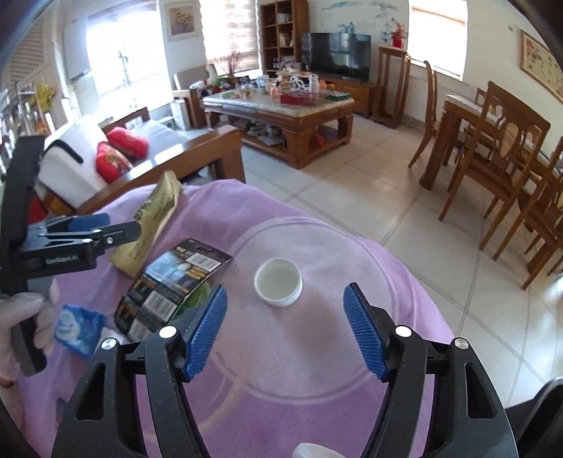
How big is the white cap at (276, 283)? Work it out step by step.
Real size ≈ 3.9 cm
Opposite edges: (262, 299), (296, 264)
Size in the image = √((296 − 262)² + (299 − 264)²) = 49 px
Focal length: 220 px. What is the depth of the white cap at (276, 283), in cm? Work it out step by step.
Depth = focal length × real size / size in the image = 220 × 3.9 / 49 = 17.5 cm
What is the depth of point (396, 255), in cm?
105.5
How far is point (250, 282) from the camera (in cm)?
17.6
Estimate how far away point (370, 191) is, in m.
1.423
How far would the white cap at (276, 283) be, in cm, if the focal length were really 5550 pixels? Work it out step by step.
Depth = focal length × real size / size in the image = 5550 × 3.9 / 49 = 441.7 cm
